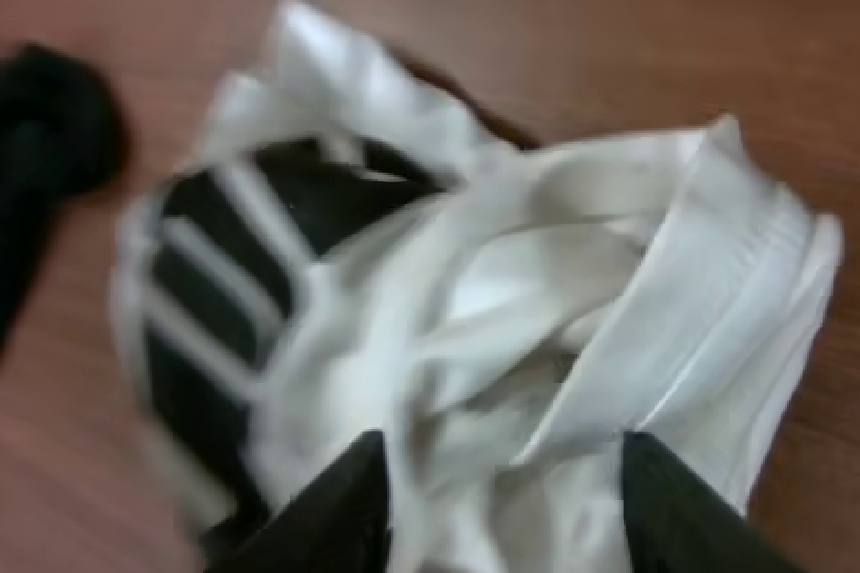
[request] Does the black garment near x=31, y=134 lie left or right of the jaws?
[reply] left
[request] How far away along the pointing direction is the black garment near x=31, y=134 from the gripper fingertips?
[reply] 19.9 centimetres
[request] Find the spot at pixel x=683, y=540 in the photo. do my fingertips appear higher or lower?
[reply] higher
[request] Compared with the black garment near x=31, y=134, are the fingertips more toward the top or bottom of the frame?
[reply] bottom
